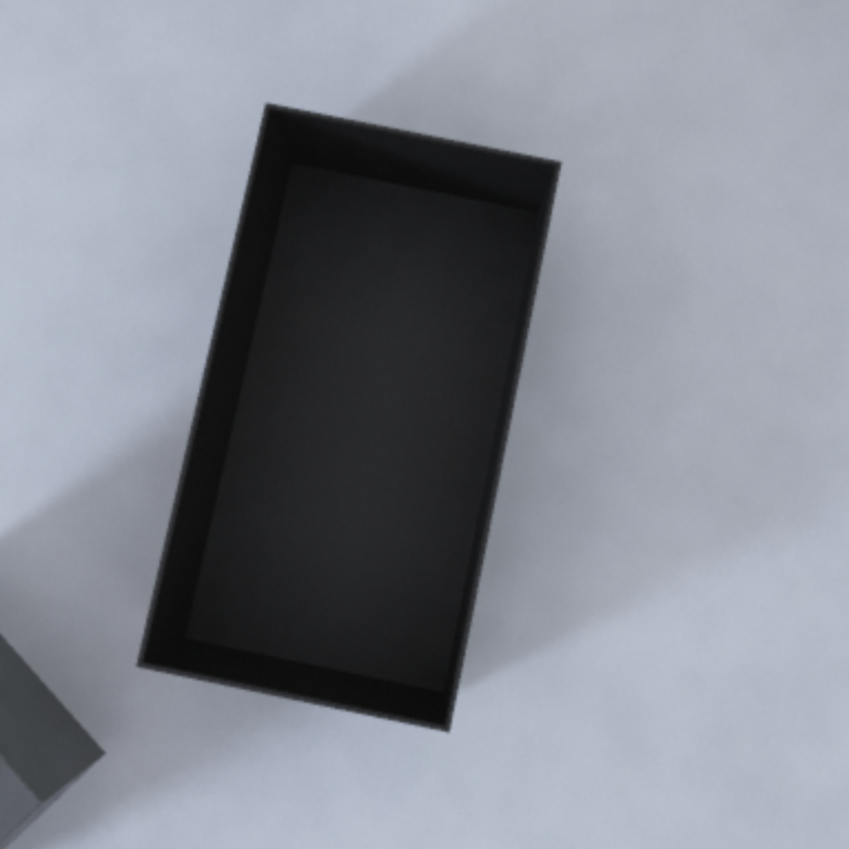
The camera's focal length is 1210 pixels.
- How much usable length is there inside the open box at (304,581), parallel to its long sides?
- 17.2 centimeters
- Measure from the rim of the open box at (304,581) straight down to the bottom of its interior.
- 6.3 centimeters
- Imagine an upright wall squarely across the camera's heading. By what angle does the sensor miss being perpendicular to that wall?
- 3 deg
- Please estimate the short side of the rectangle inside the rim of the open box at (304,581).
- 9.1 centimeters
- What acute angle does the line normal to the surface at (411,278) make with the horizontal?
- 90 deg
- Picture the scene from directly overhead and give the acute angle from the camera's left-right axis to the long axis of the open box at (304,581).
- 78 deg
